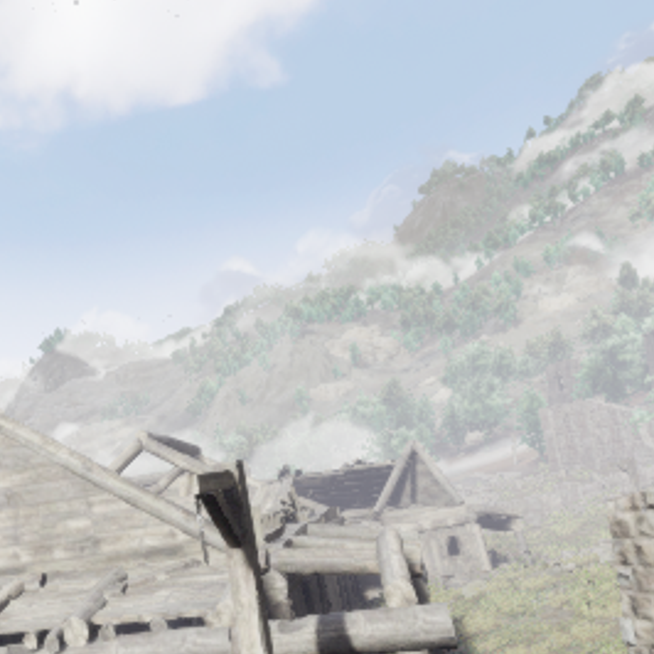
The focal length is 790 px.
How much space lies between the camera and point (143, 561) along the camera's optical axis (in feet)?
41.9

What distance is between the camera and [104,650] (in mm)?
10271

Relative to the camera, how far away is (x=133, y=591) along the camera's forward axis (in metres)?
11.8

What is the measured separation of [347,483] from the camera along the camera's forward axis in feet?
134

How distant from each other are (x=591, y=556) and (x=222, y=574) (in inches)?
564

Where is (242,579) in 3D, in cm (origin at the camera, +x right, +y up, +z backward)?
(-90, -274, -808)

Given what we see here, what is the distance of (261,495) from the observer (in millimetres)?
20520

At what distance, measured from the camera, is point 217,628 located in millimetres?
10423

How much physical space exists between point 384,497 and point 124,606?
27121 mm

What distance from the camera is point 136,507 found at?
12.9 meters

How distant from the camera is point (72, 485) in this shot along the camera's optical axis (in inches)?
516

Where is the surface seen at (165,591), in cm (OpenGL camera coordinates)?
(-251, -420, -1161)

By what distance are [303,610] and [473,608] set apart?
8.22 metres

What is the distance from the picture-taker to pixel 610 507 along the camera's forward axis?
34.5 ft

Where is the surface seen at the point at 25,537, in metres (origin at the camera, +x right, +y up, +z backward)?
(-5.39, -3.81, -13.02)

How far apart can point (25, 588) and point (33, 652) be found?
7.21 feet
